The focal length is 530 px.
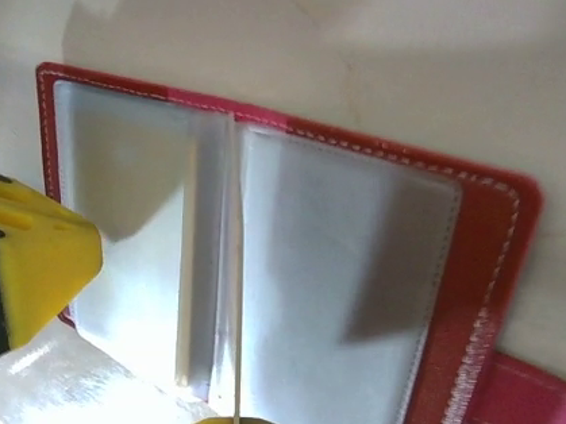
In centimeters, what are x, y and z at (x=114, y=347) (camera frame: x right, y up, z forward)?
(-6.3, -5.1, 19.0)

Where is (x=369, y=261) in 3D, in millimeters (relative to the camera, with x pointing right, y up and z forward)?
(20, -12, 130)

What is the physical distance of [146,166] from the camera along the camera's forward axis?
0.16 m

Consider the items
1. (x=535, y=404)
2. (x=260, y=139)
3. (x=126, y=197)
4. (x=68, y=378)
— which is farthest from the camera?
(x=68, y=378)

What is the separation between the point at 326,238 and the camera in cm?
13.4

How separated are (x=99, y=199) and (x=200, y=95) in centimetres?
5.6

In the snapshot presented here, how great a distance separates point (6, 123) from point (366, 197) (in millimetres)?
156

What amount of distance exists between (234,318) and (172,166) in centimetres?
4.7

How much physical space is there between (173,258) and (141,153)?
33mm

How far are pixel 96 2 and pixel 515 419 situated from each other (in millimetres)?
159

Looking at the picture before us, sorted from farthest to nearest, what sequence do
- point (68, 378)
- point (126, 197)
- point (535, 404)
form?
point (68, 378) → point (126, 197) → point (535, 404)

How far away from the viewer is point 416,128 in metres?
0.12

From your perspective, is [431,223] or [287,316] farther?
[287,316]

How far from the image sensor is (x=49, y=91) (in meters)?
0.18

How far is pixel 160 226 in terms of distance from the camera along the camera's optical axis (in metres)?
0.16

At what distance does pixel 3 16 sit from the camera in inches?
7.40

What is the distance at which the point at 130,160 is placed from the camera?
0.534 feet

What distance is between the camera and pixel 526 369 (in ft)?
0.38

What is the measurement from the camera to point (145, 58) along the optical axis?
155mm

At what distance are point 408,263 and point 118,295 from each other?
0.342 ft

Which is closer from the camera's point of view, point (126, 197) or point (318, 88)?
point (318, 88)

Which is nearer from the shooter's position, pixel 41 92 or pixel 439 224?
pixel 439 224

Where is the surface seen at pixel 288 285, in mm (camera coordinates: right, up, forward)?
(1, -20, 142)
